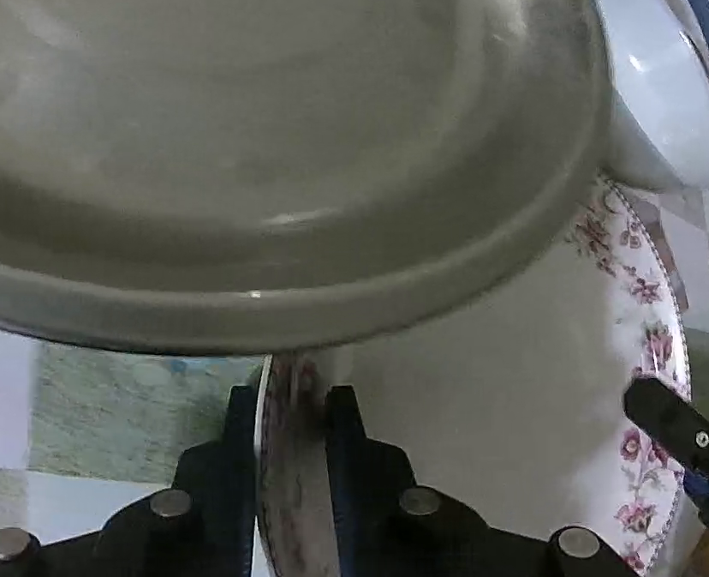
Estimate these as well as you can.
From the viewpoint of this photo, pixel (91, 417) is 109 mm away.
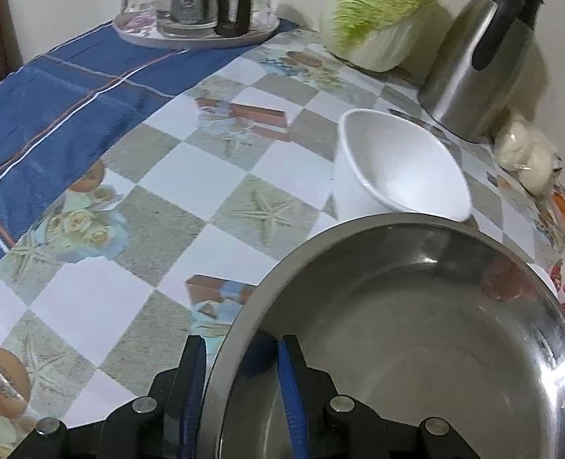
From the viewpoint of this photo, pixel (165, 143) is 258 mm away.
